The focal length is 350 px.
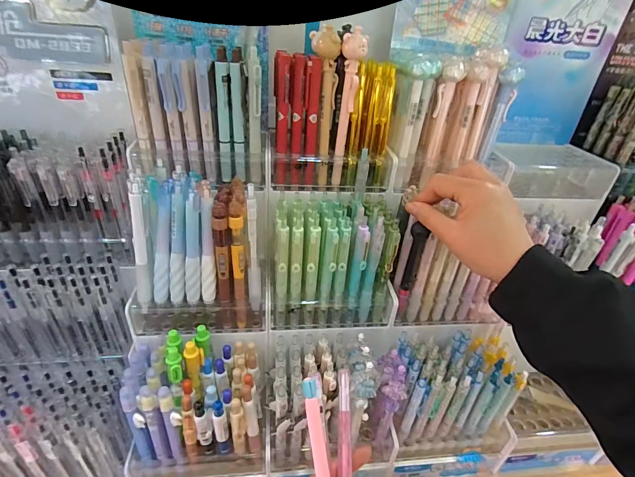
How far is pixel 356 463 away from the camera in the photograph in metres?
0.282

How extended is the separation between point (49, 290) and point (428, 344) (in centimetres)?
38.6

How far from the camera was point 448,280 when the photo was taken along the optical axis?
39.0 cm

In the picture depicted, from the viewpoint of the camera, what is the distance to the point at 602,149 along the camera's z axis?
0.451 m

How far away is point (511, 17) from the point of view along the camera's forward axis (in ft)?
1.316

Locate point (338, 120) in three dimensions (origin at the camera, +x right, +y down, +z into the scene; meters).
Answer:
(0.022, -0.124, 0.366)

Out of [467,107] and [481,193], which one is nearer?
[481,193]

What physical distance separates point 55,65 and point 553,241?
54.5cm

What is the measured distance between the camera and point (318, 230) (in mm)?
333

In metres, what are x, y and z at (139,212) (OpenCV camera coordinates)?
(-0.157, -0.023, 0.308)

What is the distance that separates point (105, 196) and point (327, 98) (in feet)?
0.806

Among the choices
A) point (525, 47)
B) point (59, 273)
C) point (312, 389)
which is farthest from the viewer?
point (525, 47)

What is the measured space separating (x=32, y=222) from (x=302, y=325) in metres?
0.303

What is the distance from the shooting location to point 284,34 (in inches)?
17.78

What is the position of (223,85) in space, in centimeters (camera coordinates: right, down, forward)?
(-9.1, -14.7, 33.5)

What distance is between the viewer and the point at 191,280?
34.8 cm

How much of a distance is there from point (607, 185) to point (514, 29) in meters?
0.220

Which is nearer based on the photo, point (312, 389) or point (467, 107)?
point (312, 389)

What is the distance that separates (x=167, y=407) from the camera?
0.315m

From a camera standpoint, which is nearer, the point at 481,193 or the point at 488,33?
the point at 481,193

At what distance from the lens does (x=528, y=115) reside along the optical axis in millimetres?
462

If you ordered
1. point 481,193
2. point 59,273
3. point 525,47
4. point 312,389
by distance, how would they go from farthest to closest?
point 525,47 → point 59,273 → point 481,193 → point 312,389

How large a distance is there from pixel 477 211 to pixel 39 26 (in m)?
0.436
